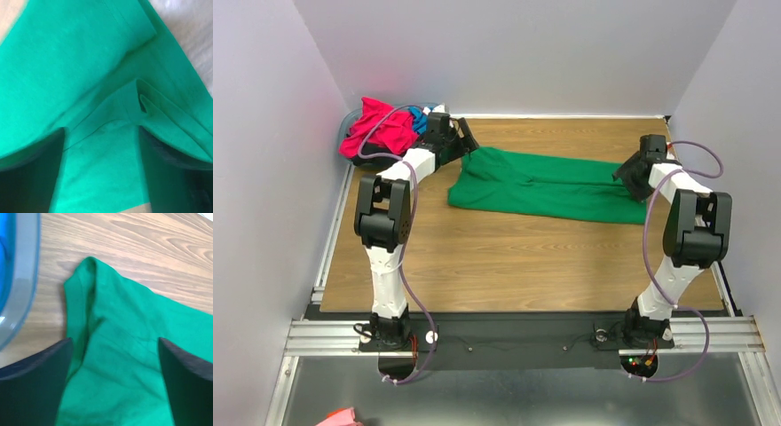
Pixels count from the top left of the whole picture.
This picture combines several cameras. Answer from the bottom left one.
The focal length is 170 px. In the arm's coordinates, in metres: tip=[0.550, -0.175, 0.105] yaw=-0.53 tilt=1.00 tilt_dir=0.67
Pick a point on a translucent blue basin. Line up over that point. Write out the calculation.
Translucent blue basin: pixel (23, 293)
Where the gripper would land: (87, 335)
Gap right in the image ≈ -0.069 m
Gap up in the image ≈ 0.037 m
Image right, in the arm's axes = (cos(yaw), sin(yaw)) = (cos(-0.53), sin(-0.53)) = (0.863, -0.506)
Image up, in the arm's axes = (-sin(yaw), cos(yaw)) = (0.506, 0.863)
Move = gap right × image right + gap up × image up = -0.069 × (0.863, -0.506) + 0.037 × (0.506, 0.863) = (-0.041, 0.067) m
New position = tip + move = (0.550, -0.175) + (-0.041, 0.067) = (0.509, -0.108) m
Length of the move = √((-0.041)² + 0.067²) = 0.079 m
Lined up before moving (within 0.02 m)? 0.079 ≥ 0.02, so no
